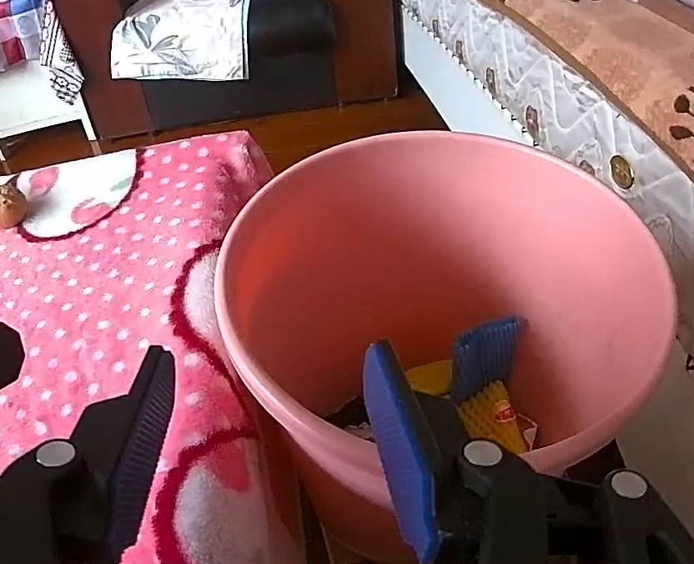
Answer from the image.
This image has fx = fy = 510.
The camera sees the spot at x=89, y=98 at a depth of 1268 mm.
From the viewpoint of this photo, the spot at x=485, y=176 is 312 mm away.
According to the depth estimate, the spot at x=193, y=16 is 1146 mm from the camera.
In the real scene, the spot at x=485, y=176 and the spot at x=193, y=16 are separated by 1138 mm, point to point.
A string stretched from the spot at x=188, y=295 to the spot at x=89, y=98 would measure 1311 mm.
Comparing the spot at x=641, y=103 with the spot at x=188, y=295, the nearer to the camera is the spot at x=188, y=295.
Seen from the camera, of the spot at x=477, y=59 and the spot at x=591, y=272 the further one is the spot at x=477, y=59.
